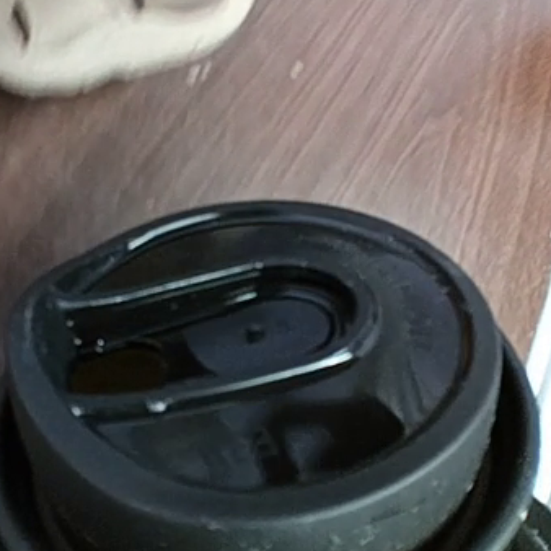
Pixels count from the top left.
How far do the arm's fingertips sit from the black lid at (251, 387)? 39 millimetres
